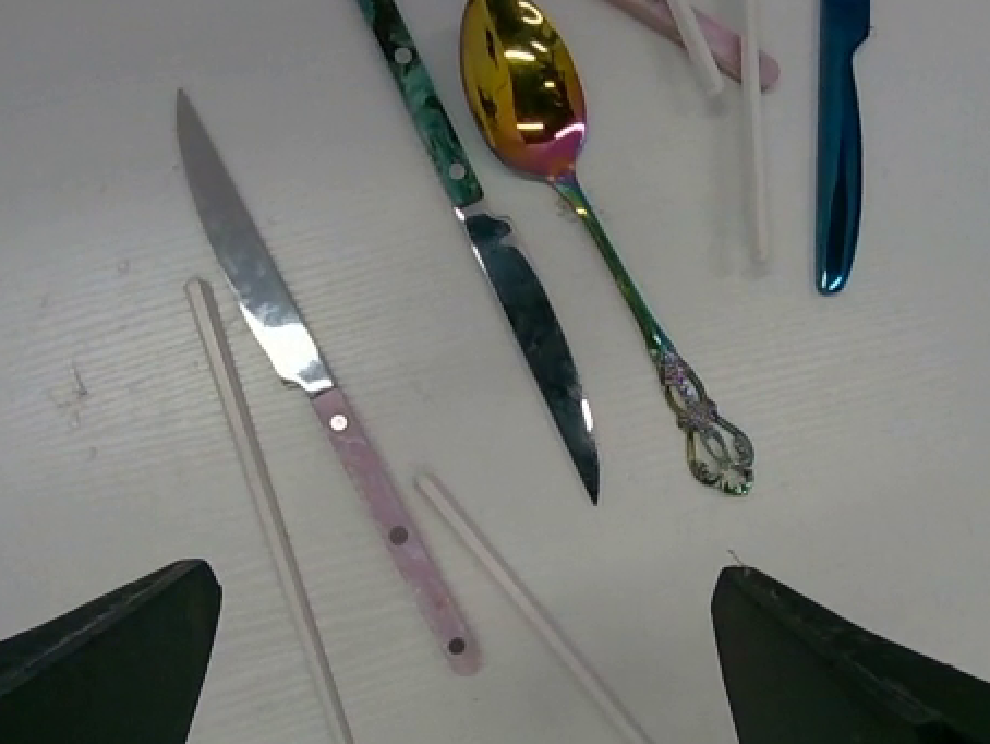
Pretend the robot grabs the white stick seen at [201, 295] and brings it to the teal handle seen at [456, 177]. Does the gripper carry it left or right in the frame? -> Right.
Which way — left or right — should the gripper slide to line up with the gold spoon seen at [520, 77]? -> Right.
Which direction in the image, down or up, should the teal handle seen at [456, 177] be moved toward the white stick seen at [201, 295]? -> Down.
